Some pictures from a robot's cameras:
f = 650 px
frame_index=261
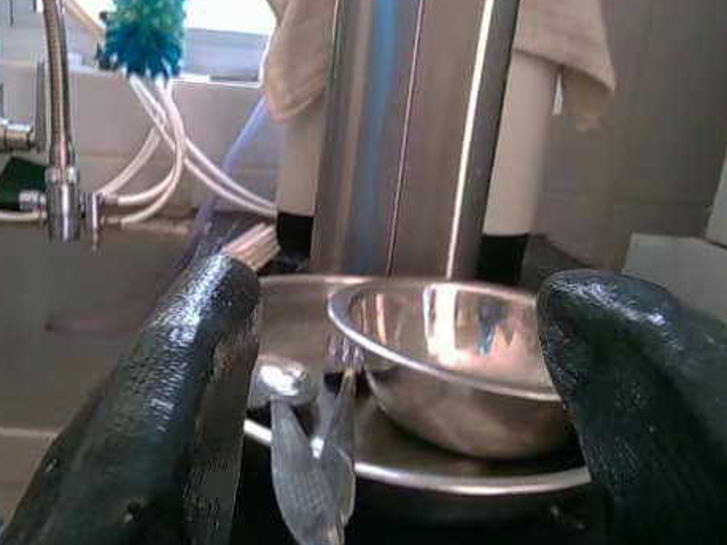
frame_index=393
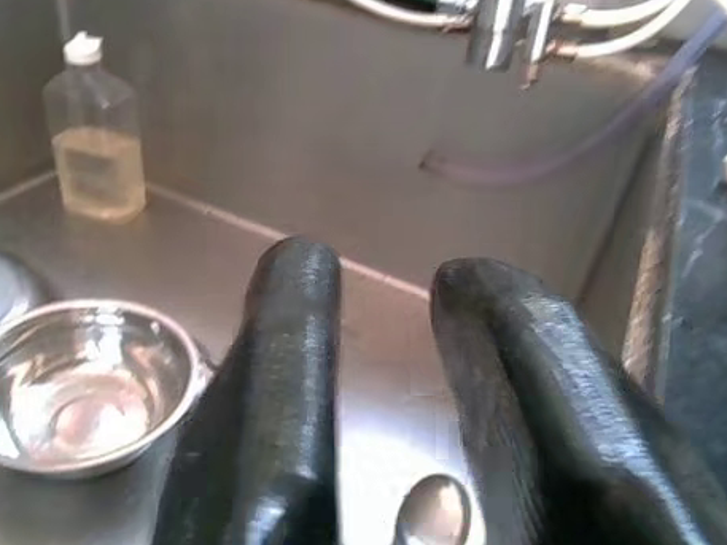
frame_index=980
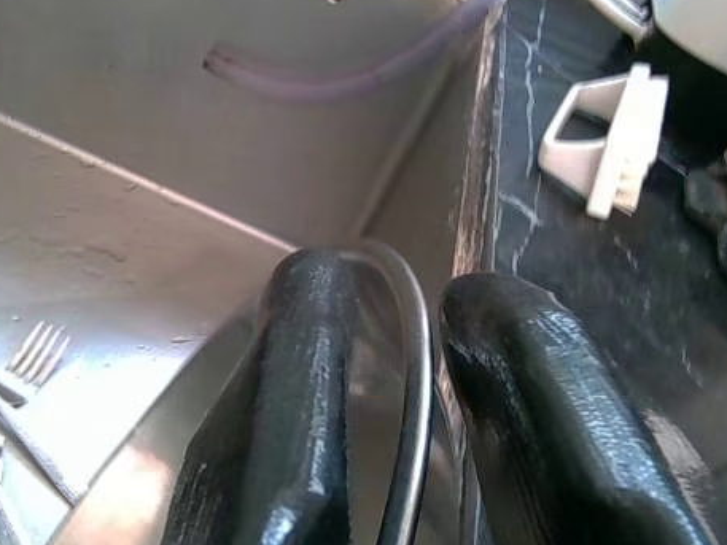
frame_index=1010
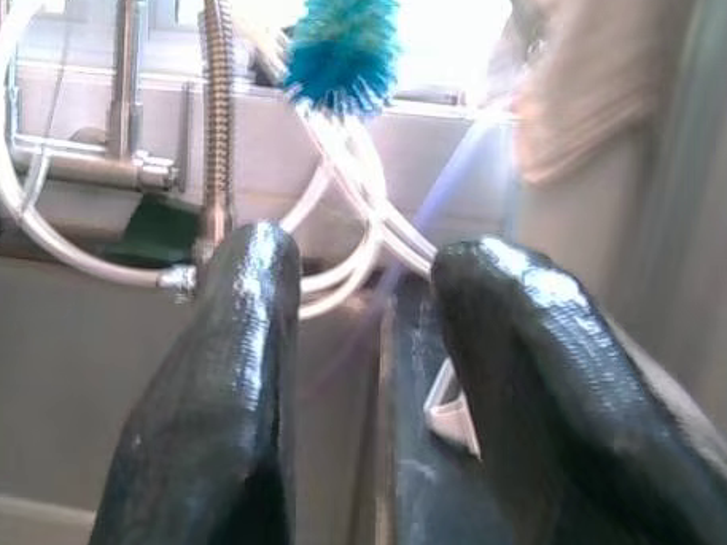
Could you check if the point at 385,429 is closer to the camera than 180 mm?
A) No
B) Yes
A) No
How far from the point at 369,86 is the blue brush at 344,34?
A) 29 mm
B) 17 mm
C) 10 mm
A) 29 mm
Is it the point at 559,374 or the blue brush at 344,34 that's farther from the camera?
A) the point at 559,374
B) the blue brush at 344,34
B) the blue brush at 344,34
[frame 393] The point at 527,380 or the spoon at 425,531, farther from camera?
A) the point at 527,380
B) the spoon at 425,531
B) the spoon at 425,531
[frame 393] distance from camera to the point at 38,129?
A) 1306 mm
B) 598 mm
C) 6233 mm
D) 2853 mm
B) 598 mm
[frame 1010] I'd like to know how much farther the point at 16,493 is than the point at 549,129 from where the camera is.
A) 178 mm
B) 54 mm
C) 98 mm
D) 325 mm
A) 178 mm
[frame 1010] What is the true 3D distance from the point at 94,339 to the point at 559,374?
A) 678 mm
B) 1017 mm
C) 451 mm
C) 451 mm
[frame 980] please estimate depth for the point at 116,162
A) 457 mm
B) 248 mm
A) 457 mm
